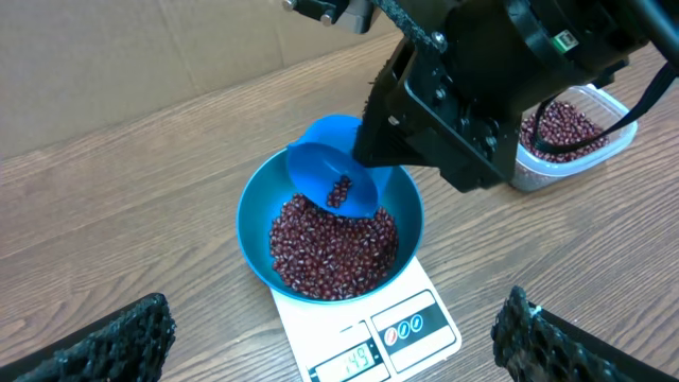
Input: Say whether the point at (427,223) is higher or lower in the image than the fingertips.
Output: In the image, the point at (427,223) appears higher than the fingertips.
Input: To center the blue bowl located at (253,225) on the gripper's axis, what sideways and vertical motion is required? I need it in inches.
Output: To line the gripper up with the blue bowl located at (253,225) in its own frame, it should move 3.3 in left and 4.0 in down.
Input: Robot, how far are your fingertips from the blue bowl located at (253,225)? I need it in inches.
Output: About 9.9 in from the blue bowl located at (253,225).
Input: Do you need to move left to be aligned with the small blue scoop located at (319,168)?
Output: yes
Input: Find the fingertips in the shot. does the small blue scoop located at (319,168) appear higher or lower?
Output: In the shot, the small blue scoop located at (319,168) appears higher than the fingertips.
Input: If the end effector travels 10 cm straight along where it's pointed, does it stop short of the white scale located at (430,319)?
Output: yes
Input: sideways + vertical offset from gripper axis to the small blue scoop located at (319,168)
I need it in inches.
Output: The in-plane displacement from the gripper axis to the small blue scoop located at (319,168) amounts to 0.7 in left and 1.6 in down.
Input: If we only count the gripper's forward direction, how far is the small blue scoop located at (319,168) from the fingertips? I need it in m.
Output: 0.208 m or so.
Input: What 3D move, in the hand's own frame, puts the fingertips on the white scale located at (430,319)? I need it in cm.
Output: In the end effector's own frame, reaching the white scale located at (430,319) takes a move of 8.9 cm right, 19.0 cm down and 17.8 cm forward.
